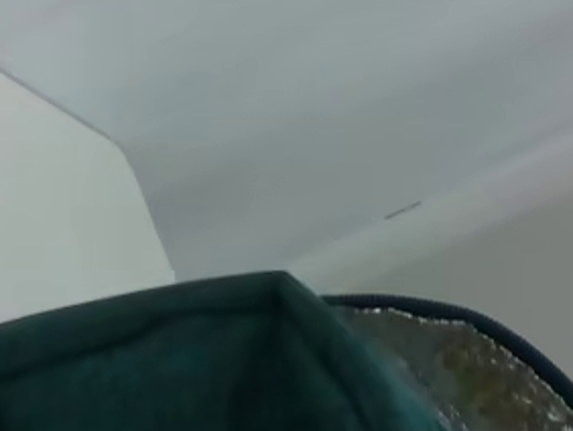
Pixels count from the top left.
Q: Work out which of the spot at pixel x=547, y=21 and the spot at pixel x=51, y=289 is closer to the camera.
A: spot at pixel x=51, y=289
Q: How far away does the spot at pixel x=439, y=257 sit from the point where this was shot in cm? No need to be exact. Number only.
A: 150
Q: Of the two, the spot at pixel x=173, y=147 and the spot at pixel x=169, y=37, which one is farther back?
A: spot at pixel x=173, y=147
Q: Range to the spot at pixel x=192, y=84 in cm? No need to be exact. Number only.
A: 77
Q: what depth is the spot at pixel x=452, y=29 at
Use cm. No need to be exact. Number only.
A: 84
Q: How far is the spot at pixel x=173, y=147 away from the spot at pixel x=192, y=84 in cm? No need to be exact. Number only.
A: 10
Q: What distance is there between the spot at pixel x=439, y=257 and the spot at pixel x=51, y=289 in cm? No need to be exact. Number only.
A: 96
